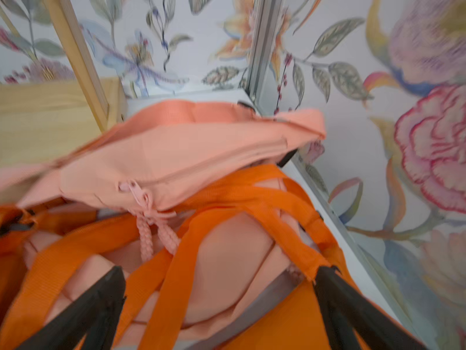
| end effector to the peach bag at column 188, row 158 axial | 168 mm |
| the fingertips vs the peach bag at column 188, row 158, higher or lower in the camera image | lower |
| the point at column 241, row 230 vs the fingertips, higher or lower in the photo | higher |
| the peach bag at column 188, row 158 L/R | left |
